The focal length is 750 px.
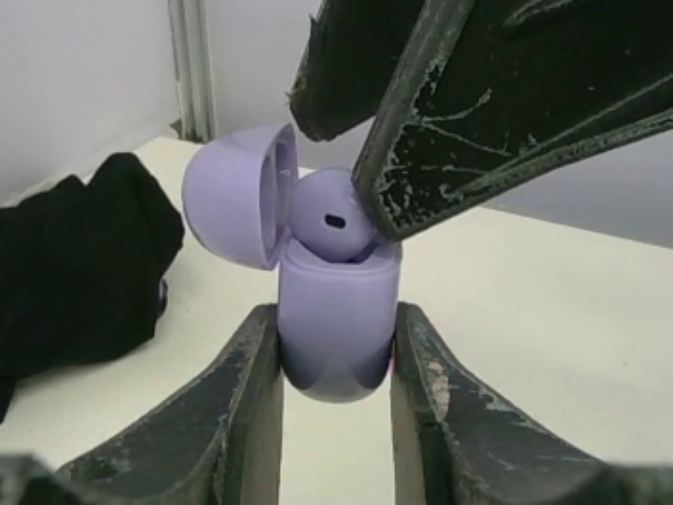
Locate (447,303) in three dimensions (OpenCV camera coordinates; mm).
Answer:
(93, 43, 630)

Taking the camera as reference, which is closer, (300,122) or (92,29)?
(300,122)

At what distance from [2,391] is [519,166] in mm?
487

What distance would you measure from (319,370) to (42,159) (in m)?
0.744

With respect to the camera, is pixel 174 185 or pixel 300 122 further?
pixel 174 185

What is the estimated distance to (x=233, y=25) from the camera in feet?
2.954

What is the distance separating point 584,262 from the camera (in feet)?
2.238

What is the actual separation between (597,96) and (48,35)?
2.448ft

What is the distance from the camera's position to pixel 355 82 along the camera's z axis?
16.3 centimetres

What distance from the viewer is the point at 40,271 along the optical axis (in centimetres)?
53.9

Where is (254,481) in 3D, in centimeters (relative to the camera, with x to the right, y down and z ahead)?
(-1.0, 2.8, 9.2)

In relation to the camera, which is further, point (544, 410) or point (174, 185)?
point (174, 185)

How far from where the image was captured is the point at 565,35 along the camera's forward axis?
10.9 cm

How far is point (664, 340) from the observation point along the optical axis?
1.921 feet

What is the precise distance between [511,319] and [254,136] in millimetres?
514

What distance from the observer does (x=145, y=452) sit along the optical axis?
0.262 ft

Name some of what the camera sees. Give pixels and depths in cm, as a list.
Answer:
- small lavender stemmed earbud (334, 223): 12.4 cm

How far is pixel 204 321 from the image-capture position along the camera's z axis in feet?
2.007
